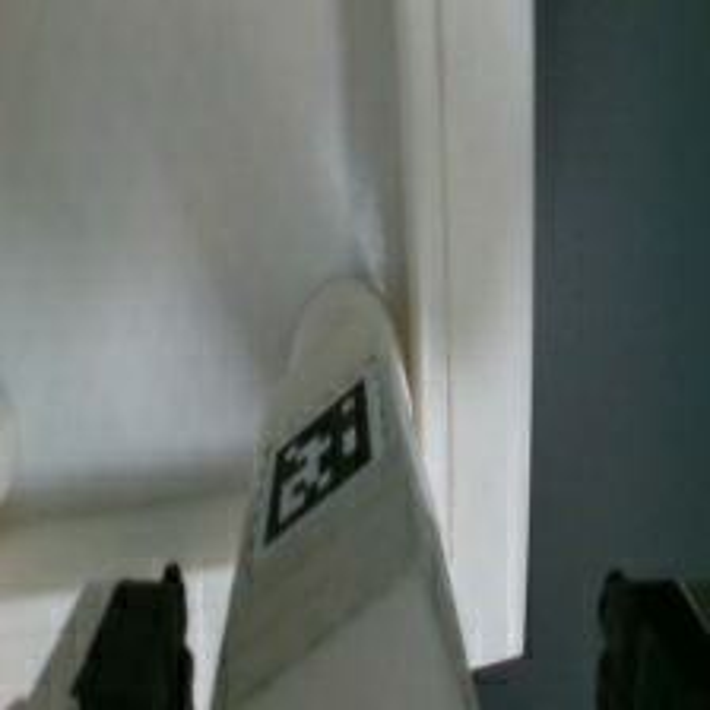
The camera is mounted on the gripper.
Query: Could you estimate how far the point at (483, 207) is from the camera? Tell me briefly.
Result: 4.6 in or so.
Query: Tell me how far into the scene the leg at (334, 508) sits, measured from the camera. Tell me briefly.
Result: 3.1 in from the camera.
Query: How far is it from the point at (239, 229) over to the leg at (334, 508)? Tell me briefly.
Result: Close to 2.8 in.
Query: distance camera the point at (394, 137)
Tell me briefly.
Result: I'd say 5.3 in.
